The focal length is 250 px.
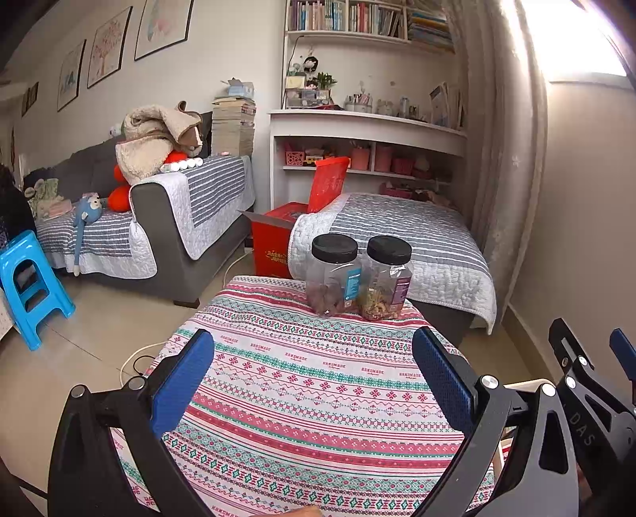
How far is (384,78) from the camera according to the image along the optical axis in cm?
109.4

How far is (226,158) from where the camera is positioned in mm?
1026

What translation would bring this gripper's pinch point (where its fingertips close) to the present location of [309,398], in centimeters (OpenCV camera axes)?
(-0.5, 18.6, 22.6)

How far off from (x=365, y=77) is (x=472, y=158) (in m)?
0.799

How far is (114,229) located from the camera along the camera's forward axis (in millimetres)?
722

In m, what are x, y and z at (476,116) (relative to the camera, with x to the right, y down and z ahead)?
(0.649, -0.583, 0.684)

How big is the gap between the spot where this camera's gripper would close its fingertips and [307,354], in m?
0.337

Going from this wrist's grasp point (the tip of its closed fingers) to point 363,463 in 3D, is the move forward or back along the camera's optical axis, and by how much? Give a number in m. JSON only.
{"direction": "forward", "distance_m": 0.123}

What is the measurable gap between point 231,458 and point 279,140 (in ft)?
3.938

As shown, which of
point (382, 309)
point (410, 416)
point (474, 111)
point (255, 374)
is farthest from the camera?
point (474, 111)

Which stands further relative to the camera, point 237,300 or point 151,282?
point 151,282

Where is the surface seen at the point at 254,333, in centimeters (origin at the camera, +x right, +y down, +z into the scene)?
(-11.9, 14.3, 47.4)

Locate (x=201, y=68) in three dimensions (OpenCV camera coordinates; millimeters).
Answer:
(-715, -1245, 1069)

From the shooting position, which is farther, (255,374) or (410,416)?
(255,374)

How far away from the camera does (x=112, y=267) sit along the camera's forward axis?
0.788 meters

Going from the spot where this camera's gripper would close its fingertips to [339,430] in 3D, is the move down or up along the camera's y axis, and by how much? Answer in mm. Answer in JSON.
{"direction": "down", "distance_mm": 218}

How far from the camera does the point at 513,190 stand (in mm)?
536

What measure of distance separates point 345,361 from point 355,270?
0.181m

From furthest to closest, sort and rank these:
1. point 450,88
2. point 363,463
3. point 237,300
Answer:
point 450,88 > point 237,300 > point 363,463

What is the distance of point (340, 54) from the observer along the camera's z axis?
1.040 meters

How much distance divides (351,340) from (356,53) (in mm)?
1502

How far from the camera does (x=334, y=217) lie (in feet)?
2.299

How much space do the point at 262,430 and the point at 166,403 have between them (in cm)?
31.1

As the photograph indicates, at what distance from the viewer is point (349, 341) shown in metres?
0.462

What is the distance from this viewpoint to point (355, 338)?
0.469m

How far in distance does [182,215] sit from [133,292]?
0.565 meters

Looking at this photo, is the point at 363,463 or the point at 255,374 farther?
the point at 255,374
